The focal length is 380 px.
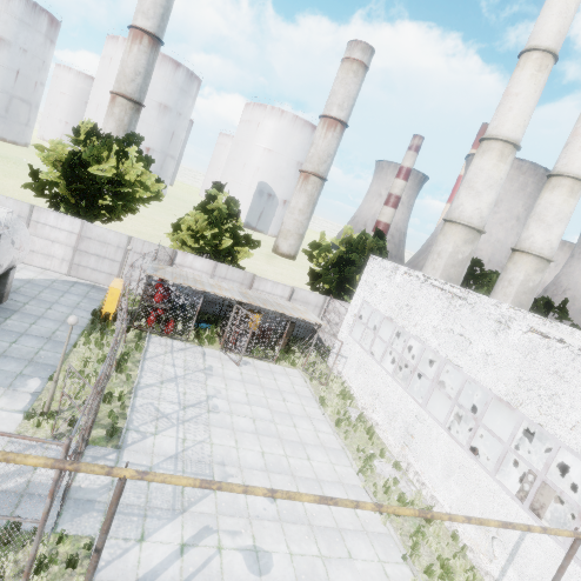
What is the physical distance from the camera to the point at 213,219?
89.0 feet

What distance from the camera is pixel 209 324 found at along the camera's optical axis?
2471 cm

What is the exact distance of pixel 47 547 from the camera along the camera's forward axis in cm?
852

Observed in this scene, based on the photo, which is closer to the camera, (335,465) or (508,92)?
(335,465)

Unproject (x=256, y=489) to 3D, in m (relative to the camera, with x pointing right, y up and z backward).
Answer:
(-0.53, -3.05, -6.03)

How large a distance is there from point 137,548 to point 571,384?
12.9 m

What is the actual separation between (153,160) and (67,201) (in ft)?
26.8

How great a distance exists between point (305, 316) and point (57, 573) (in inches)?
642

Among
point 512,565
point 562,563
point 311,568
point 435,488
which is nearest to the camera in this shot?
point 562,563

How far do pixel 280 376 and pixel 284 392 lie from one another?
1.76m

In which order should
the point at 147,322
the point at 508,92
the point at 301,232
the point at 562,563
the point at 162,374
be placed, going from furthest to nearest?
the point at 301,232, the point at 508,92, the point at 147,322, the point at 162,374, the point at 562,563

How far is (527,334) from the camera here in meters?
13.6

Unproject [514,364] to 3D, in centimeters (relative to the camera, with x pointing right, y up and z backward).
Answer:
(785, -253, -1378)

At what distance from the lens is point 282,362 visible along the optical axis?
23464 millimetres

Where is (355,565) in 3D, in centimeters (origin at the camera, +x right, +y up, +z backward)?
(183, -780, -1144)

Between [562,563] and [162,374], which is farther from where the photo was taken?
[162,374]

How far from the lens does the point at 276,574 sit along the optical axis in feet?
33.2

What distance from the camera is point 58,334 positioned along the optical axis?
658 inches

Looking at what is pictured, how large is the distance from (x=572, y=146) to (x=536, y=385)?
2443 centimetres

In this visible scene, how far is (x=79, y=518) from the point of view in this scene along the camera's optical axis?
941 cm

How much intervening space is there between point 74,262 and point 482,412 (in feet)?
77.1

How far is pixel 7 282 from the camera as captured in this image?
17008 millimetres

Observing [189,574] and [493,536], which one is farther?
[493,536]
